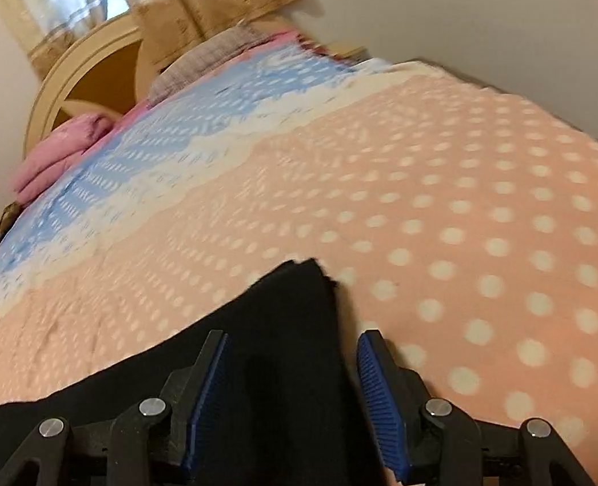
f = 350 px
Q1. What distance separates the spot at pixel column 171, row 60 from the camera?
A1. 1.51 m.

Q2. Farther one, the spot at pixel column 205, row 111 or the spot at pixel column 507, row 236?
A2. The spot at pixel column 205, row 111.

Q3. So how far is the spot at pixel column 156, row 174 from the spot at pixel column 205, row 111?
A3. 0.27 m.

